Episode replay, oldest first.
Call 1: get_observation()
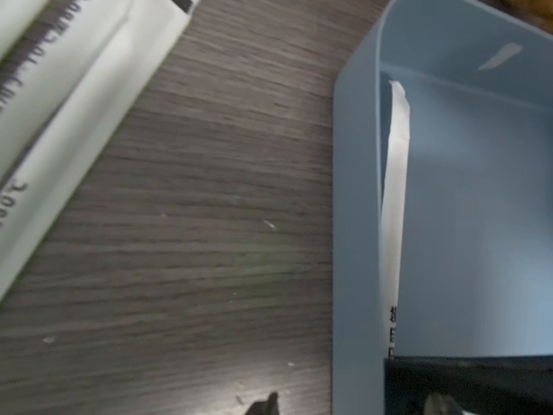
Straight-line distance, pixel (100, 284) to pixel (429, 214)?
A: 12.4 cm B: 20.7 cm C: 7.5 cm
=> A
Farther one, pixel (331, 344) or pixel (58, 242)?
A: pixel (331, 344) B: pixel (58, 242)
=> A
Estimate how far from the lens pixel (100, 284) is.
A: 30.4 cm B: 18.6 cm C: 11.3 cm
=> C
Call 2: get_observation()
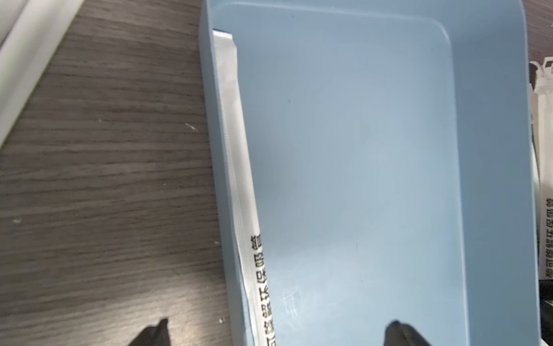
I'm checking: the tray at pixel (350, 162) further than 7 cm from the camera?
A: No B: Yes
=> B
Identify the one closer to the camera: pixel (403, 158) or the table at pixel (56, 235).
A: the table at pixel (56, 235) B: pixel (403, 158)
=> A
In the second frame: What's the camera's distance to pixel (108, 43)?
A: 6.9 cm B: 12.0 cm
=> B
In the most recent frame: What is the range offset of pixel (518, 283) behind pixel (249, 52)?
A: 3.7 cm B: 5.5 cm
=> B
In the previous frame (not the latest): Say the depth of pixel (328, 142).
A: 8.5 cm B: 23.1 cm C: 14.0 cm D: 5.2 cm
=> C
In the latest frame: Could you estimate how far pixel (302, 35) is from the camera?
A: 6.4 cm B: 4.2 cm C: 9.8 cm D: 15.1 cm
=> D
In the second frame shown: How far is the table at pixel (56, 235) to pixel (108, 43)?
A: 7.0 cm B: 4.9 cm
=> A
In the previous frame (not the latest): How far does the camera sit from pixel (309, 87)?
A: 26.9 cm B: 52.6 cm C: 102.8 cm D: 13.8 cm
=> D
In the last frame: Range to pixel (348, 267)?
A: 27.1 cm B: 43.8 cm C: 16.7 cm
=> C
